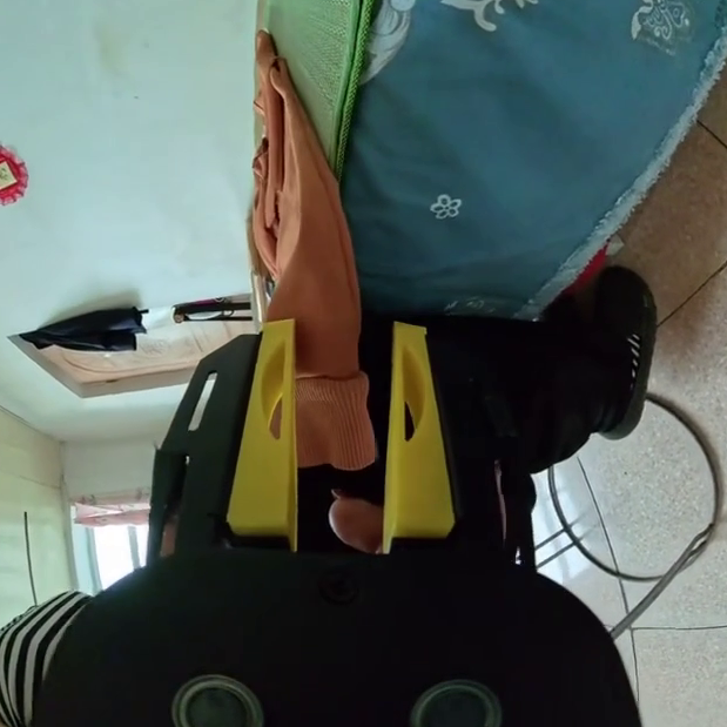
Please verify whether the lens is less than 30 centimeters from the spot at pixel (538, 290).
No.
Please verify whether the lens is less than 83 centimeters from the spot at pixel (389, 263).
Yes.
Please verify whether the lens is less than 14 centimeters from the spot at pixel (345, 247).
No.
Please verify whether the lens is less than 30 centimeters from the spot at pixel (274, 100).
No.
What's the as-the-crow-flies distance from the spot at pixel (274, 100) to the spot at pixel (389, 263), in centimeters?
They're about 51.2 centimeters apart.
